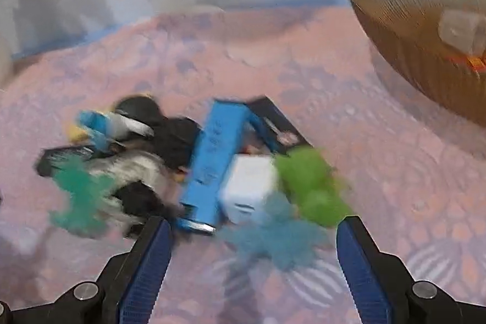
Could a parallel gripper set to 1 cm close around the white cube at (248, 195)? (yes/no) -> No
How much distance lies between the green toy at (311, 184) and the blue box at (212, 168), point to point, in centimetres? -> roughly 5.7 cm
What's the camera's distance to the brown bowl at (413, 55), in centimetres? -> Roughly 15.9 cm from the viewpoint.
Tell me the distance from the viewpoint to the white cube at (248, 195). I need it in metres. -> It's about 0.163 m away.
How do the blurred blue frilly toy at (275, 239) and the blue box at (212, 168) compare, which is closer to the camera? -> It looks like the blurred blue frilly toy is nearer.
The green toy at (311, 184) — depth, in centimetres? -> Its depth is about 16.4 cm.
